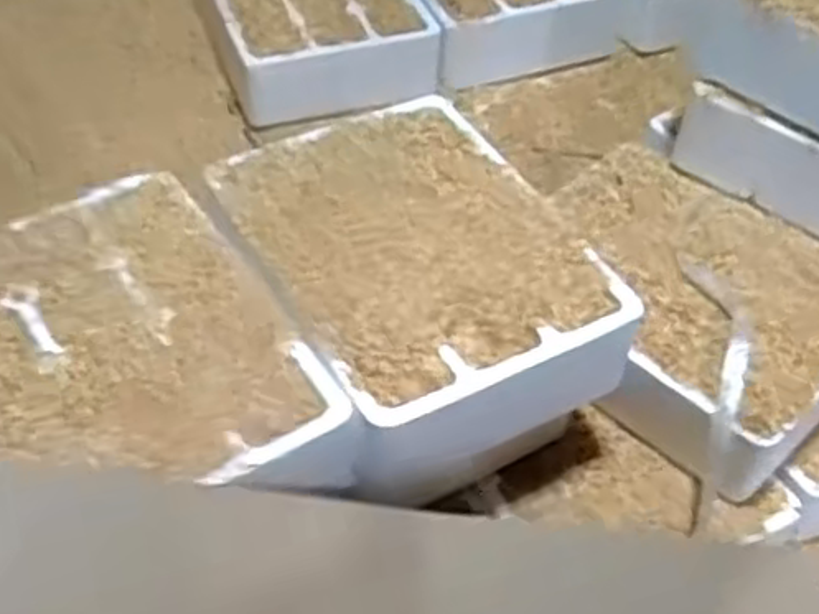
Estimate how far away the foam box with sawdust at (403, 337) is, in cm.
66.1
